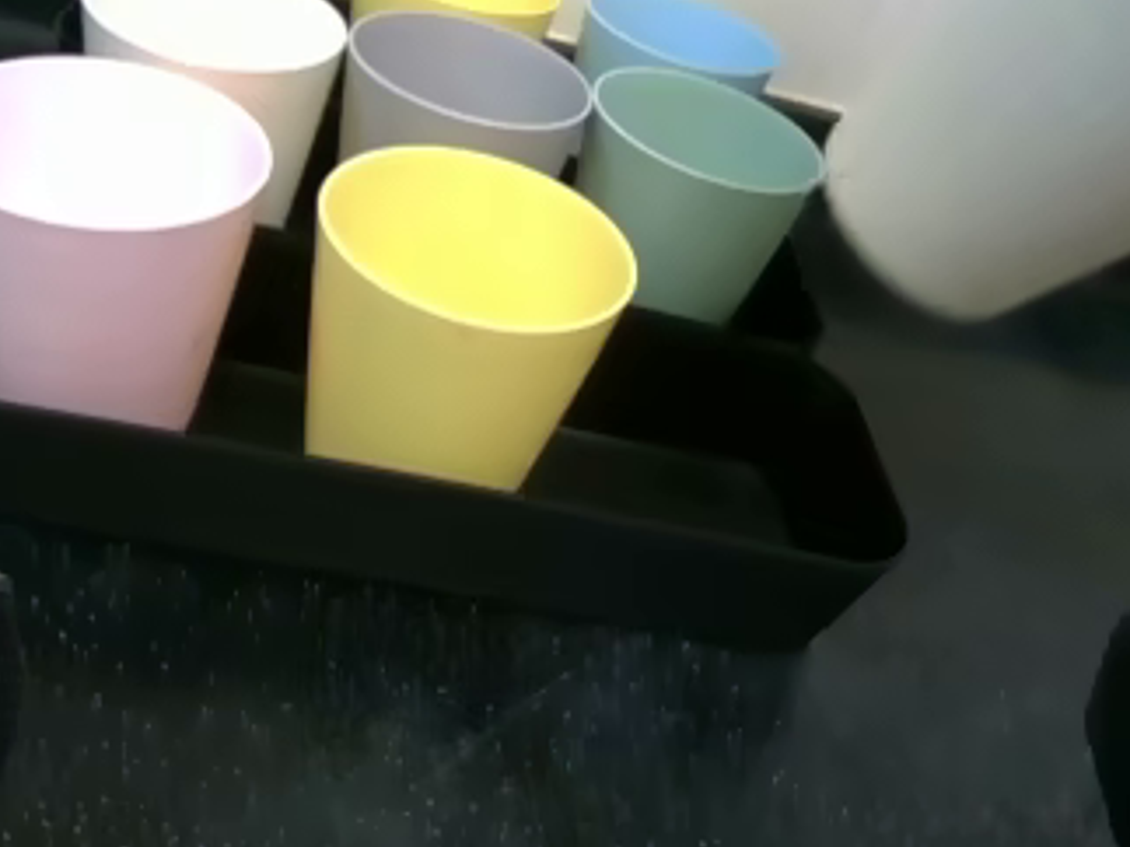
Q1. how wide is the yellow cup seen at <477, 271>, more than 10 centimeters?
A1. no

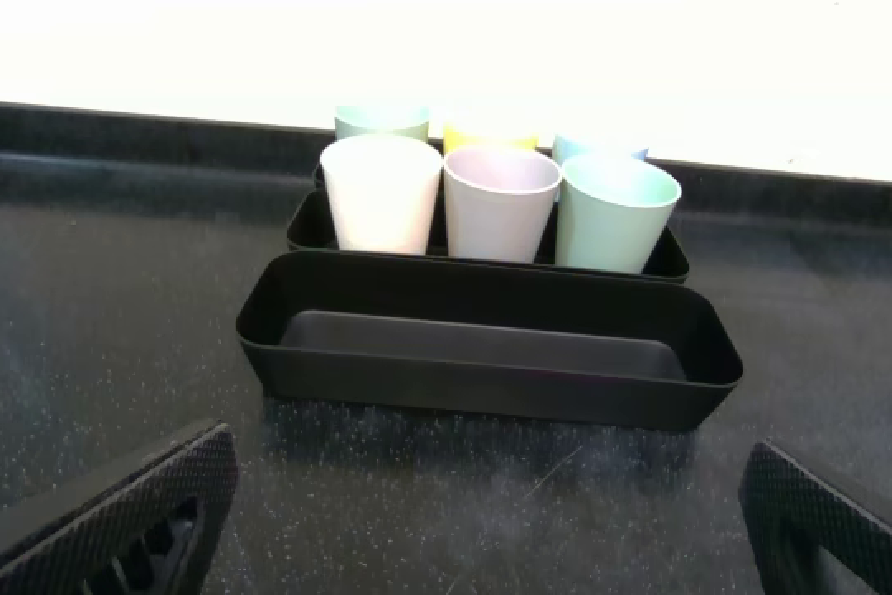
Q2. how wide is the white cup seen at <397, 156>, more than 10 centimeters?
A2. no

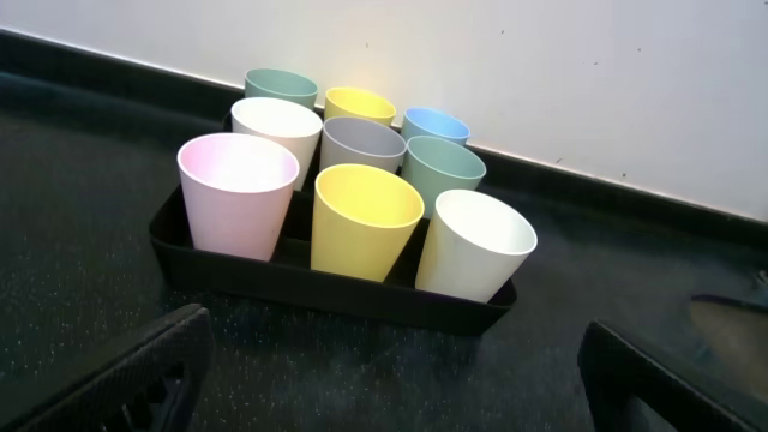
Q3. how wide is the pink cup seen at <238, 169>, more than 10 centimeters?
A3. no

